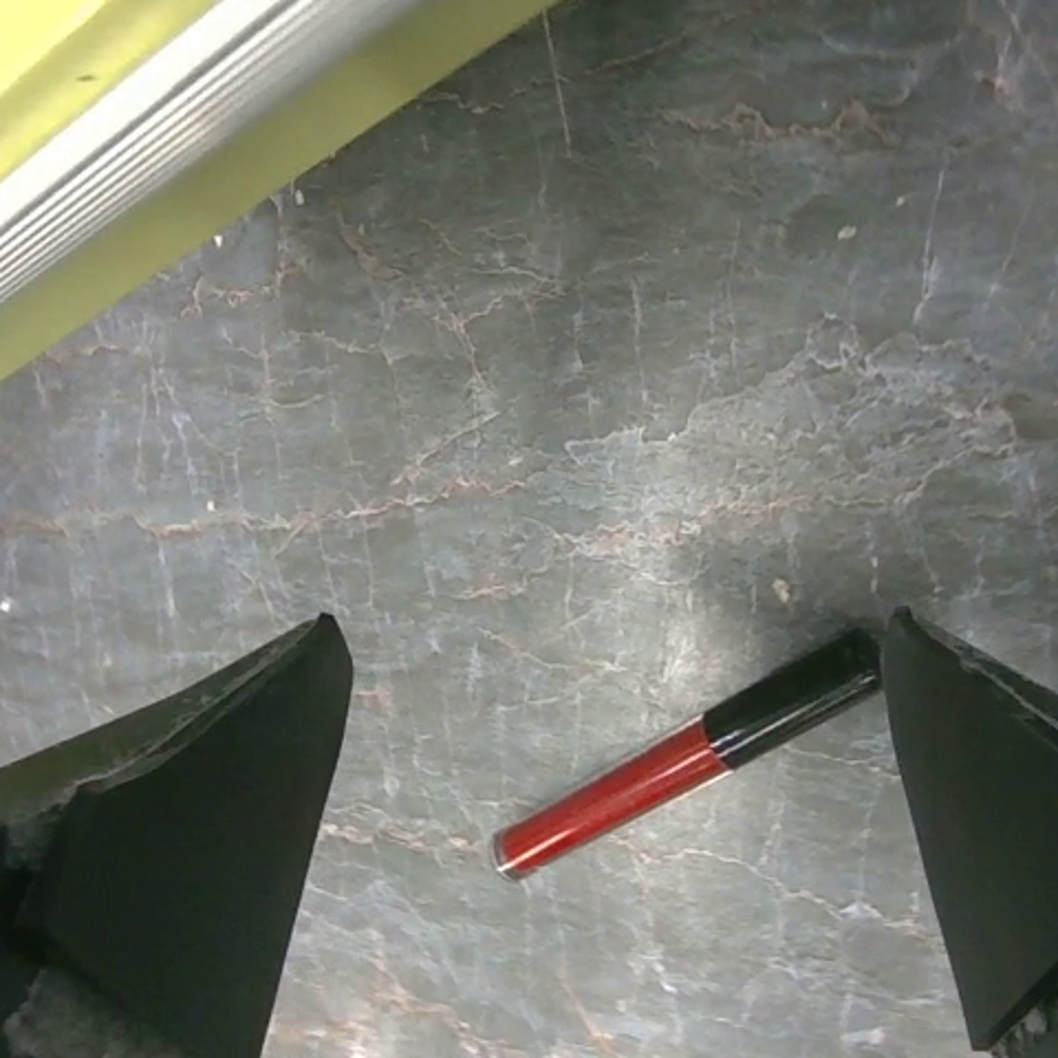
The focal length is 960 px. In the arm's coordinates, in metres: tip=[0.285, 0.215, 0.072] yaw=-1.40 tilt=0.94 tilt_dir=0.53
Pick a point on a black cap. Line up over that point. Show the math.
Black cap: at (794, 693)
Where the gripper would land: (743, 600)
Offset right in the image: about 0.013 m
Offset up in the image: about -0.018 m
Image right, in the arm's axes = (cos(yaw), sin(yaw)) = (cos(-1.40), sin(-1.40)) = (0.170, -0.985)
Image up, in the arm's axes = (-sin(yaw), cos(yaw)) = (0.985, 0.170)
Move = offset right * image right + offset up * image up = 0.013 * (0.170, -0.985) + (-0.018) * (0.985, 0.170) = (-0.016, -0.016) m
New position = tip + move = (0.285, 0.215) + (-0.016, -0.016) = (0.269, 0.199) m
Length of the move = sqrt((-0.016)^2 + (-0.016)^2) = 0.023 m
Already lined up (within 0.02 m)? 0.023 >= 0.02, so no
